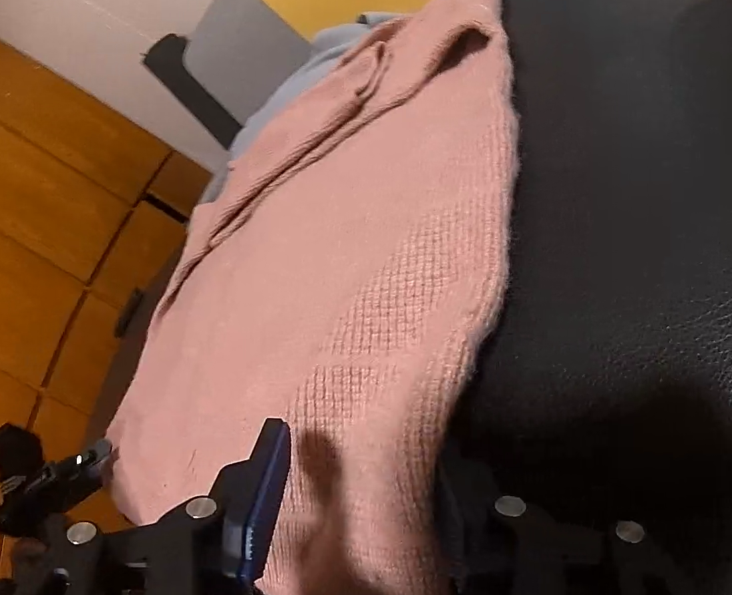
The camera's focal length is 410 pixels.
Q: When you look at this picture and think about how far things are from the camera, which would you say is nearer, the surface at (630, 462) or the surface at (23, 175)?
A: Of the surface at (630, 462) and the surface at (23, 175), nearest the camera position is the surface at (630, 462).
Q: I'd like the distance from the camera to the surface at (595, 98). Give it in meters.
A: In camera coordinates, the surface at (595, 98) has a depth of 0.148 m.
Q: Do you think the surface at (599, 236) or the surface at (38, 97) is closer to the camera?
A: Looking at the surface at (599, 236) and the surface at (38, 97), what sits nearer the lens is the surface at (599, 236).
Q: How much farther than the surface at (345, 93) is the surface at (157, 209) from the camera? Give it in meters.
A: The additional distance from the camera to the surface at (157, 209), beyond the surface at (345, 93), is 1.115 m.
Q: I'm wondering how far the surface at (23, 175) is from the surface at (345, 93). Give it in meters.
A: The segment joining the surface at (345, 93) and the surface at (23, 175) has a length of 1.426 m.
